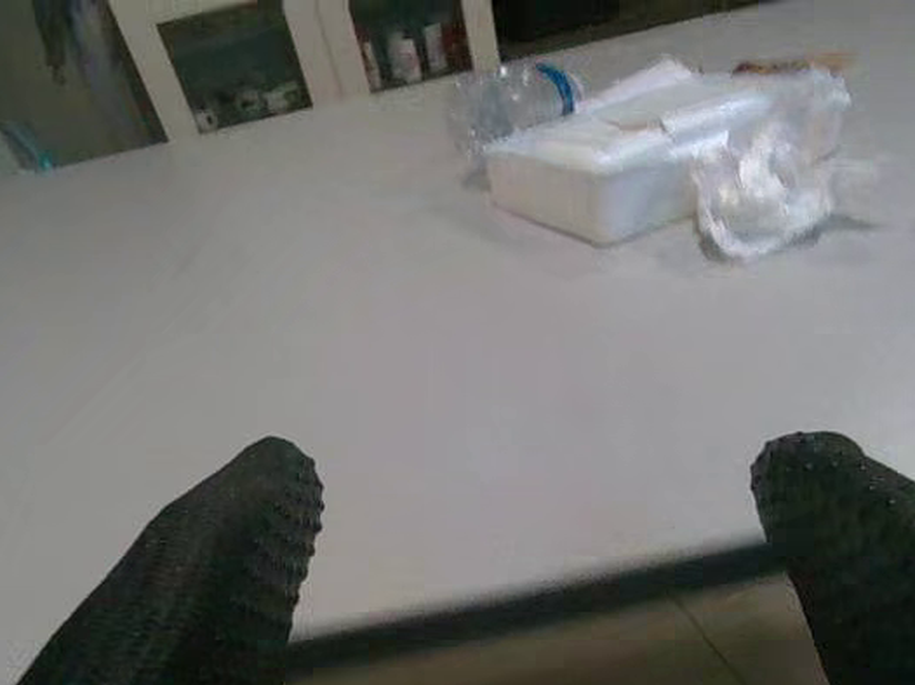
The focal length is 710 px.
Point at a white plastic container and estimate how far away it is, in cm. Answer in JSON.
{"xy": [602, 174], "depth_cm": 31.2}
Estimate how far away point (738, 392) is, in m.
0.222
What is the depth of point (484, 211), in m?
0.385
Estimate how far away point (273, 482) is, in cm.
8.8
